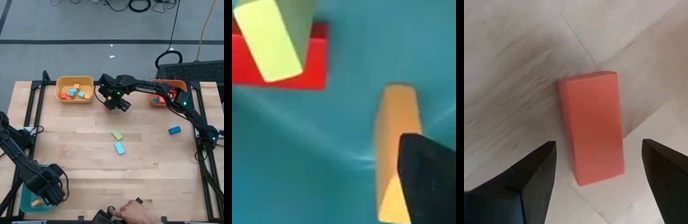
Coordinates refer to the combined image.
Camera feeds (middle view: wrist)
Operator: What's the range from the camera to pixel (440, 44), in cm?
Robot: 21.6 centimetres
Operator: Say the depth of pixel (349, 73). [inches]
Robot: 8.9 inches
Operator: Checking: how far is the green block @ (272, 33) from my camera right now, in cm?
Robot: 14.5 centimetres
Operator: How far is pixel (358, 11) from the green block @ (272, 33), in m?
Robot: 0.071 metres
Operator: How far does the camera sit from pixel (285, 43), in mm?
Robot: 147 millimetres
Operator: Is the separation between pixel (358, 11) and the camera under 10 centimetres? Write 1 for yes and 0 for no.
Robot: 0
